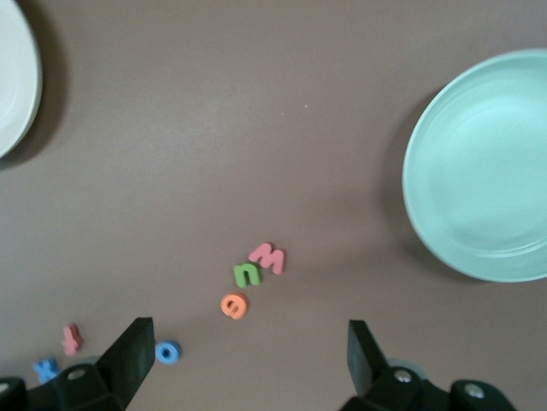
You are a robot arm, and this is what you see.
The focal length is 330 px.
1. I'd like the distance from the camera to the spot at pixel 497,329. Reply in plain English.
13.1 inches from the camera.
2. Under 23 inches from the camera, the spot at pixel 514,187? True or false?
True.
3. The spot at pixel 261,94 closer than 20 inches to the lens? True or false?
True.
4. I'm wondering how far the spot at pixel 95,187 is from the spot at pixel 261,94. Reply in plain English.
Around 7.8 inches.
5. Please tell me the depth of the spot at pixel 95,187 as seen from the camera. Reply in plain English.
Depth: 13.6 inches.
6. Depth estimate for the spot at pixel 248,202, please. Reply in plain English.
I'd estimate 13.2 inches.
7. Under 20 inches from the camera, the spot at pixel 378,223? True or false?
True.
